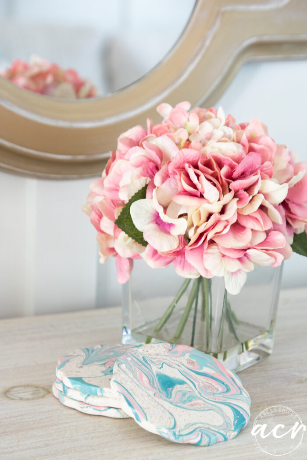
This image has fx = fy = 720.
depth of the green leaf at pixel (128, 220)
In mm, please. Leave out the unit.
562

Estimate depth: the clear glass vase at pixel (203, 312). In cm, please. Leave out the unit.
61

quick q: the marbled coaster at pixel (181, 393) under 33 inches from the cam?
yes

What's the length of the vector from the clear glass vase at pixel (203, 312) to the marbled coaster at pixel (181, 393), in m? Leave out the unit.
0.10

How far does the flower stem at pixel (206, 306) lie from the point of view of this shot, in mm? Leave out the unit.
607

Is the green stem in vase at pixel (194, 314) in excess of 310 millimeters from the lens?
yes

